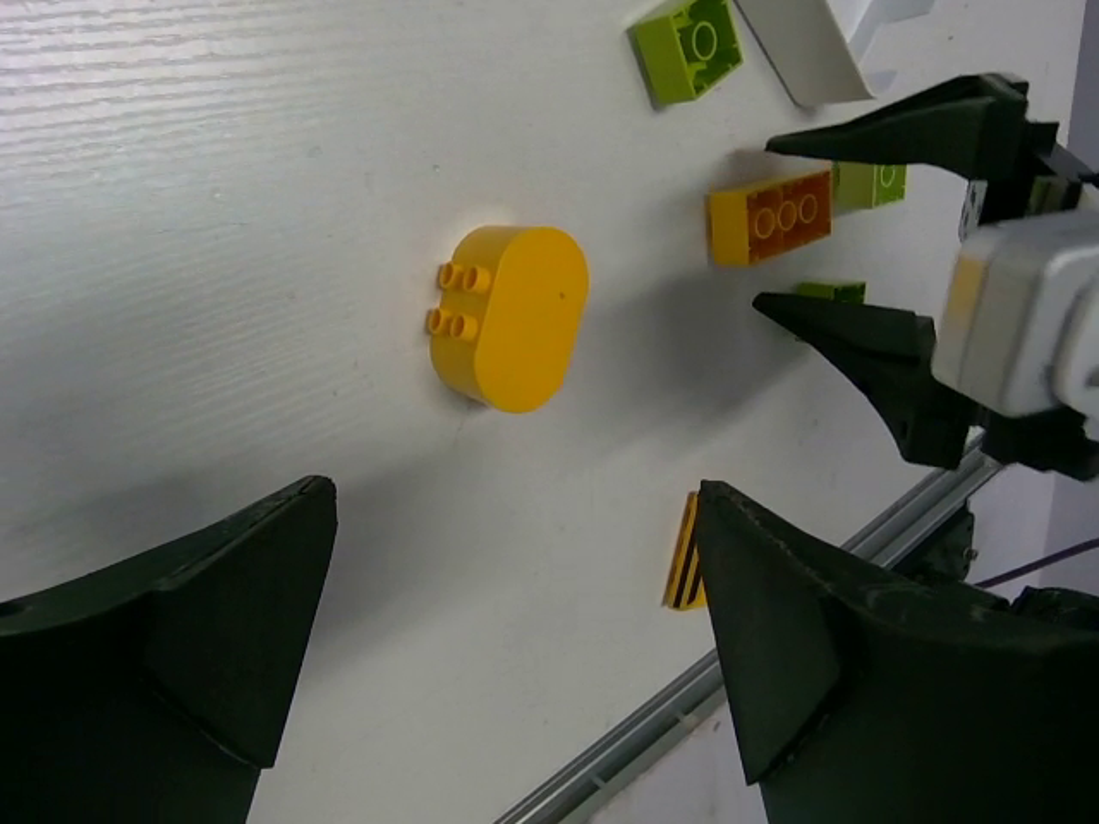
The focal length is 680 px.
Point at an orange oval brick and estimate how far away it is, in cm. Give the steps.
Position in the image: (510, 318)
Edge pixels: (481, 400), (528, 227)
Apparent size = √((528 - 481)² + (400 - 227)²) = 179 px
True size ≈ 5.8 cm
Distance = focal length · true size / apparent size = 680 · 5.8 / 179 = 22.0 cm
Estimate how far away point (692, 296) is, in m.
0.313
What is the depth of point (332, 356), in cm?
22.1
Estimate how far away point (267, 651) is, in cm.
11.5
